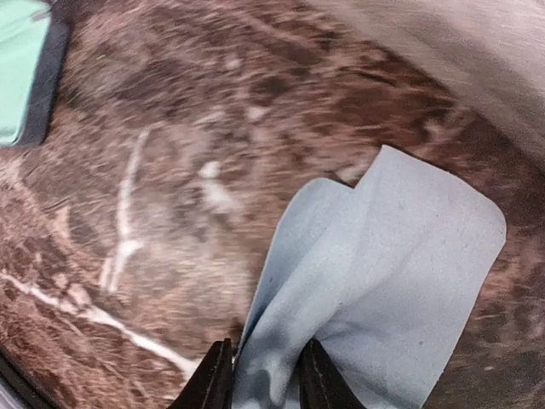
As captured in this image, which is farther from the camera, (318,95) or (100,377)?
(100,377)

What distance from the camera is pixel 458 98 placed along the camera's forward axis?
0.081 meters

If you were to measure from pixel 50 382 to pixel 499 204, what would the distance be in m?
0.249

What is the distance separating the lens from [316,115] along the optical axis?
0.298ft

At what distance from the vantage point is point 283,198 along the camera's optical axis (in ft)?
0.310

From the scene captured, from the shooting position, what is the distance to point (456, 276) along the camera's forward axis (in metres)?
0.083

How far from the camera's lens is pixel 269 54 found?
0.092 m

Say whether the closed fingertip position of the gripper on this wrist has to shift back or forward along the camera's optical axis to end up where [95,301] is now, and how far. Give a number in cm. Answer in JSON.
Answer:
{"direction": "forward", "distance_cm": 1.8}

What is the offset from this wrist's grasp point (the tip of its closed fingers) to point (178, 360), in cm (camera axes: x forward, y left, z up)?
(1.2, 3.6, -1.2)

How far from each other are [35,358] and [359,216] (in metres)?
0.201

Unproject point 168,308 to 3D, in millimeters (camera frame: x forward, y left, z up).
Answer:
(104, 37, -40)

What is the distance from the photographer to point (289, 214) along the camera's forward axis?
3.66 inches

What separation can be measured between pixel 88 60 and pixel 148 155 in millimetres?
62

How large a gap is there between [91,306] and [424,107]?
6.18 inches

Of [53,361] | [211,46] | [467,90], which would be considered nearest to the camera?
[467,90]

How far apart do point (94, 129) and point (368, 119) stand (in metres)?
0.107

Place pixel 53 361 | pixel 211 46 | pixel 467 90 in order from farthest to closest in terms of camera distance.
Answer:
pixel 53 361 > pixel 211 46 > pixel 467 90

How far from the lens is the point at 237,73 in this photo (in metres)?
0.095

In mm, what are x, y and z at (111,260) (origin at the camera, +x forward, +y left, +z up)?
(108, 64, -23)

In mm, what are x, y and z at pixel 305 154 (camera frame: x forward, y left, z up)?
(92, -13, 16)

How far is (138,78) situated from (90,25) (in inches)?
1.99

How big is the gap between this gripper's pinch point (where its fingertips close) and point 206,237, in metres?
0.046

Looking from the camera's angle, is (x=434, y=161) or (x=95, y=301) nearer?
(x=434, y=161)

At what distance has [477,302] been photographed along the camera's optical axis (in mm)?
83

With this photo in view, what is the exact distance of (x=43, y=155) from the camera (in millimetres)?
114

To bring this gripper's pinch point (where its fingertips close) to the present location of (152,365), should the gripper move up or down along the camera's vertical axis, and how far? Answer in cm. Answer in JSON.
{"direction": "down", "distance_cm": 1.8}
